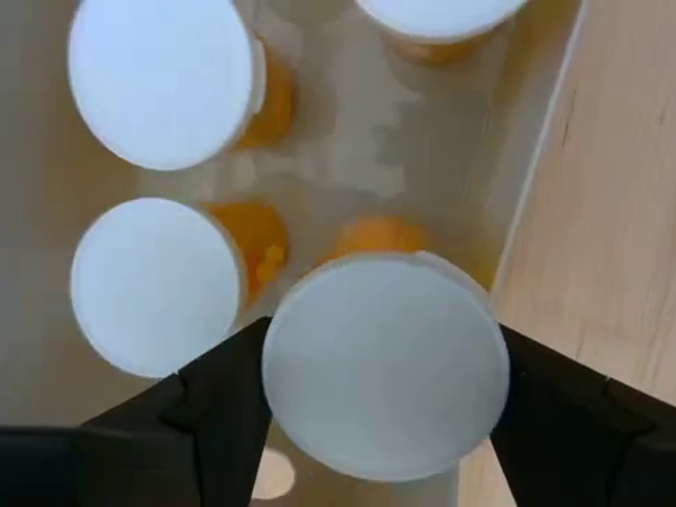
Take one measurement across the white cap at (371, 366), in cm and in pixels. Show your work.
Physical span: about 4.3 cm
Edges: (262, 366), (509, 366)
Span in the image = 509 - 262 = 247 px
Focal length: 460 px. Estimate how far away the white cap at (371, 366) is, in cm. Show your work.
Depth = focal length * physical span / span in the image = 460 * 4.3 / 247 = 8.0 cm
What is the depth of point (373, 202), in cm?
16.8
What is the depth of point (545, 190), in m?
0.158
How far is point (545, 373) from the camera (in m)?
0.074
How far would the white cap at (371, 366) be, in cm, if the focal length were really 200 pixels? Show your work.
Depth = focal length * physical span / span in the image = 200 * 4.3 / 247 = 3.5 cm
